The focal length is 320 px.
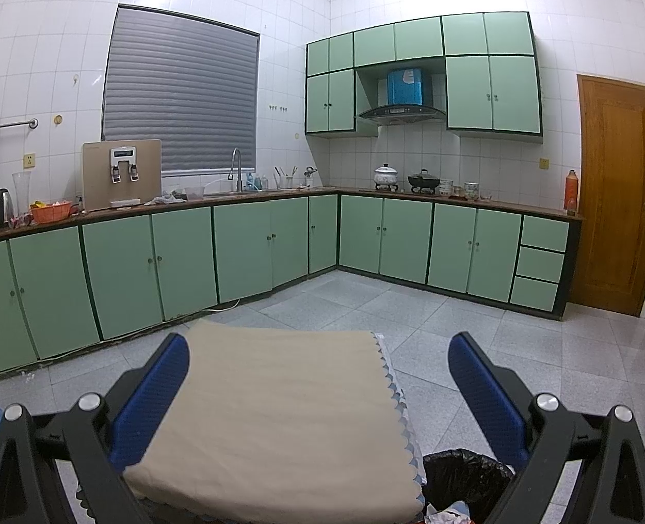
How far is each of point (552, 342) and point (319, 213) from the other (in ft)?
7.12

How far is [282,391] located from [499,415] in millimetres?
627

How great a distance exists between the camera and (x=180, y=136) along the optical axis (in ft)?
7.11

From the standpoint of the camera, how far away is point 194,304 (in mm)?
1988

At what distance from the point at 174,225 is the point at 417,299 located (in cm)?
186.2

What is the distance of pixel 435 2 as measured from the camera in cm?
233.0

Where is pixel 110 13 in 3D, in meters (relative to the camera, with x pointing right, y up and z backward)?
(-1.562, 1.798, -1.371)

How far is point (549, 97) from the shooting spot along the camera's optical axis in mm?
1980

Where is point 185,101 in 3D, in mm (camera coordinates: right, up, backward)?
(-1091, 1260, -2118)

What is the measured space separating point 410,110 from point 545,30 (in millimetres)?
1690

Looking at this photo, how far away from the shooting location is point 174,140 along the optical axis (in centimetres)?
213.2

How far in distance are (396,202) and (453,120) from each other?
864 mm

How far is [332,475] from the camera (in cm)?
43.4

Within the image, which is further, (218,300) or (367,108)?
(367,108)

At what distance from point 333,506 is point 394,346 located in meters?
1.47

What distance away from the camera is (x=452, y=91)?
2166mm

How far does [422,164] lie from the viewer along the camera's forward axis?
9.510 feet

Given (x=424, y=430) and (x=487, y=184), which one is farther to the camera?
(x=487, y=184)

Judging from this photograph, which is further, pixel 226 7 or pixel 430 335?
pixel 226 7

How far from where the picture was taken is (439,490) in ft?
2.12

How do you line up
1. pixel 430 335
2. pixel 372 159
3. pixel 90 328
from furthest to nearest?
pixel 372 159 → pixel 430 335 → pixel 90 328

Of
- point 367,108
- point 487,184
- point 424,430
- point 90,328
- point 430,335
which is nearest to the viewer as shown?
point 424,430

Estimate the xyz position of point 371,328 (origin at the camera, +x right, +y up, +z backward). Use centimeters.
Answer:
(31.6, -42.5, -199.6)
